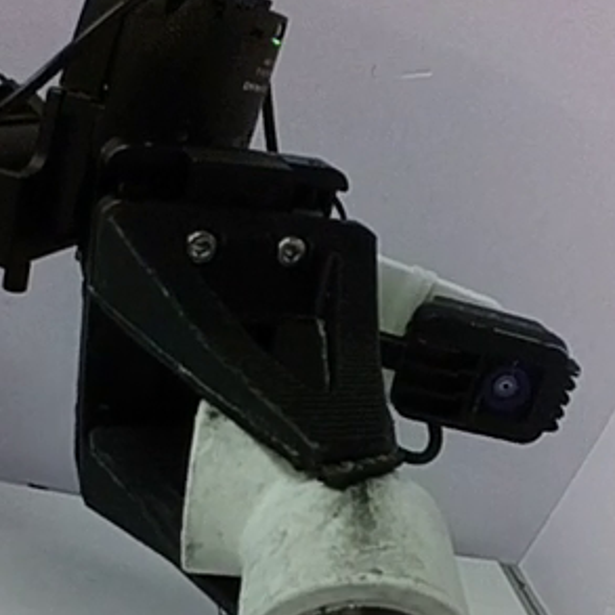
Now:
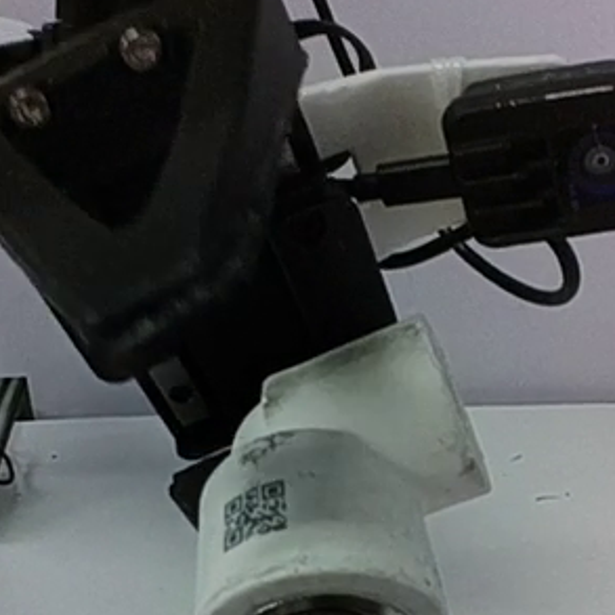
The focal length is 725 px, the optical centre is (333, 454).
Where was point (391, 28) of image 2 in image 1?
[364, 141]
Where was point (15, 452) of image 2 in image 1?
out of view
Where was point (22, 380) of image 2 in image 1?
out of view
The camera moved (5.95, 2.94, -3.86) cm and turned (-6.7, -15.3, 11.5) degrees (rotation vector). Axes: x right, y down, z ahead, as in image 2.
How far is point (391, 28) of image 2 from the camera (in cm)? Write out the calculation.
Match in image 1: (364, 141)
Lens distortion: too large to triangulate
Depth by eye ≈ 54.6 cm
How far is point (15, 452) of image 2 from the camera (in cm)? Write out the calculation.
Match in image 1: out of view, so can't triangulate
Depth by eye ≈ 66.2 cm
